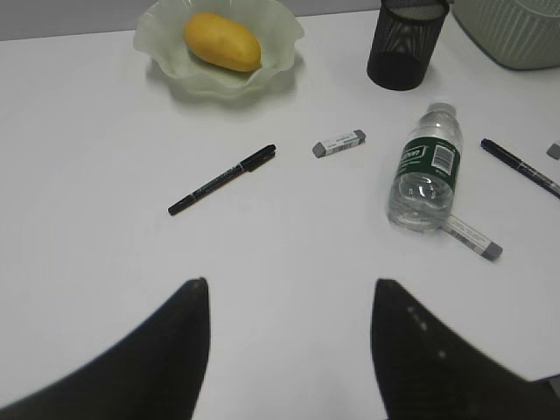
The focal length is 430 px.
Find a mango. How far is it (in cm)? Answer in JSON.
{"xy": [220, 41], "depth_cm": 55.2}
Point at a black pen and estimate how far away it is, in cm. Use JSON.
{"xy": [248, 165], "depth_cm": 48.0}
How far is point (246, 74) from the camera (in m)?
0.584
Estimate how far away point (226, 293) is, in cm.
38.9
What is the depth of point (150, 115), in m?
0.534
